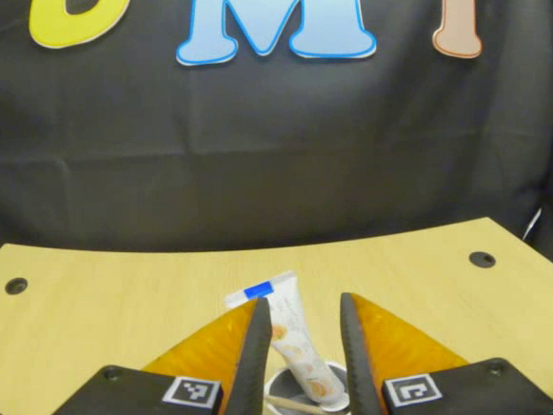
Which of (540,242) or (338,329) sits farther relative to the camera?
(540,242)

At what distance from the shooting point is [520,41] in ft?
1.575

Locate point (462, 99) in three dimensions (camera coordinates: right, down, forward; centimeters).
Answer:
(42.8, -27.1, 55.7)

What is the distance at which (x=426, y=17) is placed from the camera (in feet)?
1.553

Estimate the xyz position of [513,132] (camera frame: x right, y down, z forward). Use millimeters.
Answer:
(622, -200, 591)

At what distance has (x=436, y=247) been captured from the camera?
1.741 feet

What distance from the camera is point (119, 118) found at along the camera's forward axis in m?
0.558

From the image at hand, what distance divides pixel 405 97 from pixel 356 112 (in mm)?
120

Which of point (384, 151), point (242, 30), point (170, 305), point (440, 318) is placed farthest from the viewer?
point (384, 151)

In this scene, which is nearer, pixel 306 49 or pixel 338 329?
pixel 338 329

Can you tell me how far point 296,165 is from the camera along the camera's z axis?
0.620 m

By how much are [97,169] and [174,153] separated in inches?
7.71

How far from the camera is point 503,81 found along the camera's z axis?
1.748ft

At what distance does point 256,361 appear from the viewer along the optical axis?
98 millimetres

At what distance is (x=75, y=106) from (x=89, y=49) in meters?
0.149

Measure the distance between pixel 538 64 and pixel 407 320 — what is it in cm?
83.0

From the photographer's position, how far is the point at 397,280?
467 millimetres
